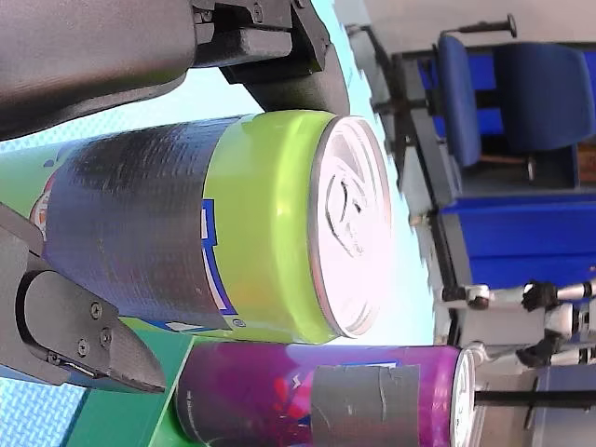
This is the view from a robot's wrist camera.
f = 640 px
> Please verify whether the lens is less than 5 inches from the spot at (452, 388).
No
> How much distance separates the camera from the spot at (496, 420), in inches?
~106 inches
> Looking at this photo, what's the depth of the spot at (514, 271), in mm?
~3365 millimetres
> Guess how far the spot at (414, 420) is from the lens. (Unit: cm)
~25 centimetres
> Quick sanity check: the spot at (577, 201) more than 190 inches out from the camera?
No
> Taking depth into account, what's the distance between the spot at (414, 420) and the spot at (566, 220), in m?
~3.12 metres
